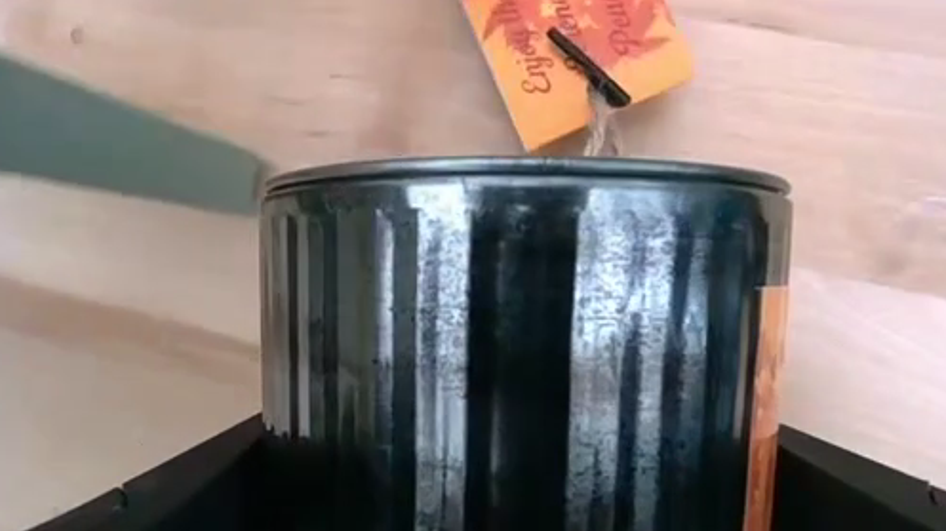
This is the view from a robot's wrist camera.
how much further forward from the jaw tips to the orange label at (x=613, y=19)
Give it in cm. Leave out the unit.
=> 4.5
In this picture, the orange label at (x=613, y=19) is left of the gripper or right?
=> right
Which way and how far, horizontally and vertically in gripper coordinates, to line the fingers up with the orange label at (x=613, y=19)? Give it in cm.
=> 2.3 right; 7.4 up
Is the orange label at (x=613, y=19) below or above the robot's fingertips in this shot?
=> above
